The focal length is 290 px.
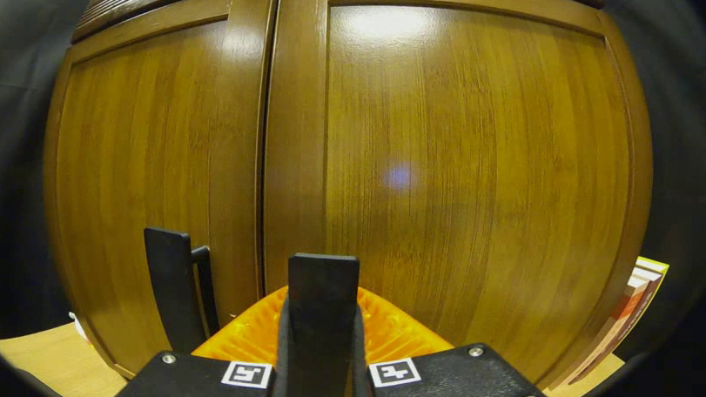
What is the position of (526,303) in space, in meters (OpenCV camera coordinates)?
(0.117, 0.084, 0.150)

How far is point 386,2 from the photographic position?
0.438ft

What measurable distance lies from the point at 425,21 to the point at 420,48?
0.024 meters

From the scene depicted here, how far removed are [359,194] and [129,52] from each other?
9.31 inches

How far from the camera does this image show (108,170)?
6.51 inches

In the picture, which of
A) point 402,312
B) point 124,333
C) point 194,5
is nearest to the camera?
point 402,312

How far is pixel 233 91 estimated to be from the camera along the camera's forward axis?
0.148 metres

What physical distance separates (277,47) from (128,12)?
0.632ft

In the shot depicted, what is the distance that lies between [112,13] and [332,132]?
291 millimetres

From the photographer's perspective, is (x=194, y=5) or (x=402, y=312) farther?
(x=194, y=5)

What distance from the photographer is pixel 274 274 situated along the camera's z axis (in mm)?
160

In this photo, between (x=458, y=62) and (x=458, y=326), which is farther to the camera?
(x=458, y=326)

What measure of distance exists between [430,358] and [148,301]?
0.226m

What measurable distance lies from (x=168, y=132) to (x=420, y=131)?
0.164m

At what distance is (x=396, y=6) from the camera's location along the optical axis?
0.438ft

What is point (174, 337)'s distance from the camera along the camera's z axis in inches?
5.06

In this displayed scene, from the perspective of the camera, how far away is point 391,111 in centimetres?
14.4

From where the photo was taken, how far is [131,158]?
162 millimetres

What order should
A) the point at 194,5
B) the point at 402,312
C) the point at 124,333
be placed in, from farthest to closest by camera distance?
the point at 124,333, the point at 194,5, the point at 402,312

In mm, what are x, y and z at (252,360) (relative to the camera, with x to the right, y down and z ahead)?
(-32, 66, 78)

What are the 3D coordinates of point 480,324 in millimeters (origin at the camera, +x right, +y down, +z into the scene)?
(85, 96, 155)

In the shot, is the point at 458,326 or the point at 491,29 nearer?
the point at 491,29

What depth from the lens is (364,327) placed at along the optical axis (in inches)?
4.21
